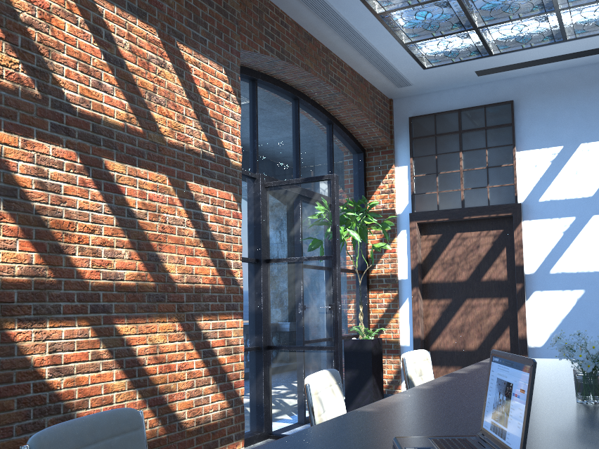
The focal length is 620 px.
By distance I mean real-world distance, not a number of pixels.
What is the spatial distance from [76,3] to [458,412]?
3051 mm

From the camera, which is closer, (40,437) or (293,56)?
(40,437)

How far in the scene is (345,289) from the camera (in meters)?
7.79

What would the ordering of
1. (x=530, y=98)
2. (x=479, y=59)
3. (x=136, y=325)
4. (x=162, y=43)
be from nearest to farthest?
1. (x=136, y=325)
2. (x=162, y=43)
3. (x=479, y=59)
4. (x=530, y=98)

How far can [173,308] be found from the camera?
165 inches

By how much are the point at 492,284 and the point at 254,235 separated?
328cm

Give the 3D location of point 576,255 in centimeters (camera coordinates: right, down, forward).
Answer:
(321, 36, 712)

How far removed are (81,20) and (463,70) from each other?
497 cm

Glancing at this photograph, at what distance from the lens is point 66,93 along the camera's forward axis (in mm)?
3561

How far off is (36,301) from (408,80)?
5686 millimetres

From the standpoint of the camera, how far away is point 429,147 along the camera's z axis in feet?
26.5

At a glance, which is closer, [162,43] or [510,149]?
[162,43]

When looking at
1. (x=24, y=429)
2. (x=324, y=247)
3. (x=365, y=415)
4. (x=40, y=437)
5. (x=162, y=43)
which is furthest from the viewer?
(x=324, y=247)

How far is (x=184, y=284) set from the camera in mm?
4303

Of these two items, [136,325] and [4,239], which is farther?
[136,325]

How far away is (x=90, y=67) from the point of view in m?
3.74

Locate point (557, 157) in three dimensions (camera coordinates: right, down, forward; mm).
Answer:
(3052, -798, 7360)

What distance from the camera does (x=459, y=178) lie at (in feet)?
25.8

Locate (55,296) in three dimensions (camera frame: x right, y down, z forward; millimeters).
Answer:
(-1307, 385, 3355)

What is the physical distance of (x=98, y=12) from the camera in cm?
383

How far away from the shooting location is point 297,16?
6066 millimetres

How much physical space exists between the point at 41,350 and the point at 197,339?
1.30m

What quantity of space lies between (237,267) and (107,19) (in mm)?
1984
